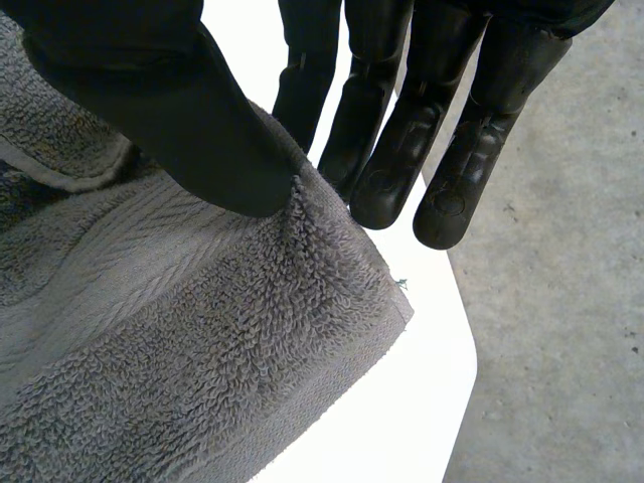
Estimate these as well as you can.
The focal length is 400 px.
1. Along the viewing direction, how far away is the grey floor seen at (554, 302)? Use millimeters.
576mm
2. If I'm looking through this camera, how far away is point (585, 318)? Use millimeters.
562mm
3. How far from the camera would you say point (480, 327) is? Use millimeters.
645mm
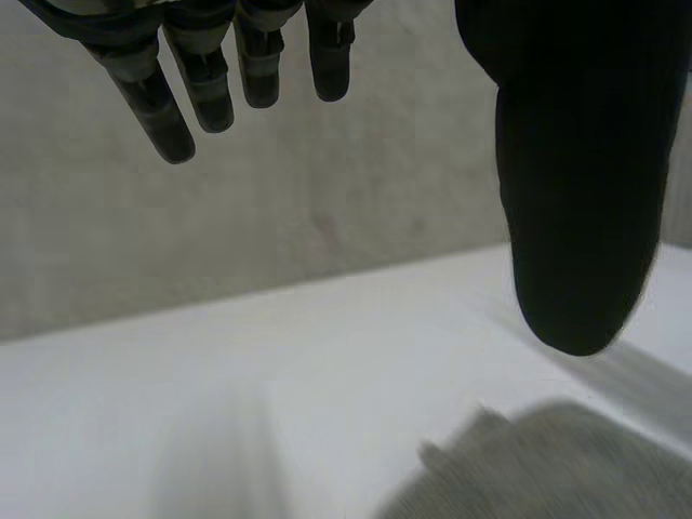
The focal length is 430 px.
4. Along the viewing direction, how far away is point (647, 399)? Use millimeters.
401mm
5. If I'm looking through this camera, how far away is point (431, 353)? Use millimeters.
514mm
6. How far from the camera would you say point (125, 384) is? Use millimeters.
502mm
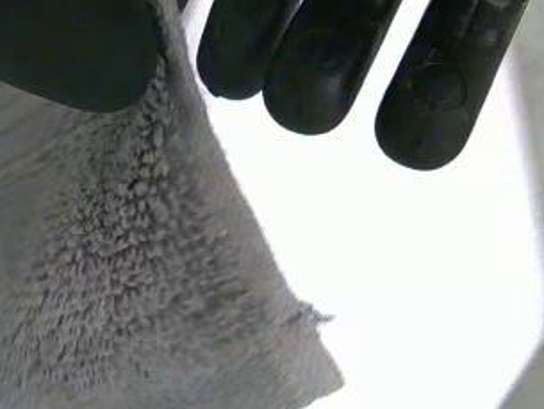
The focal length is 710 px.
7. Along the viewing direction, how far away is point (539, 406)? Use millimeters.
781mm
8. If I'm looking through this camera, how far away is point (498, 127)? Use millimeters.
630mm
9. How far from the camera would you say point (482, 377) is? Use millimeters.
582mm
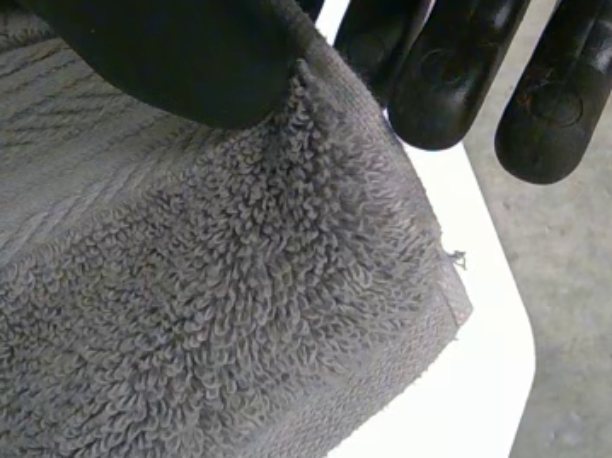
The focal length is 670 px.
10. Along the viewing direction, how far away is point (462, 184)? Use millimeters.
609mm
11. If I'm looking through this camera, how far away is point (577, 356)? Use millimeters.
671mm
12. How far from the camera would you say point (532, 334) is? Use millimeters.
684mm
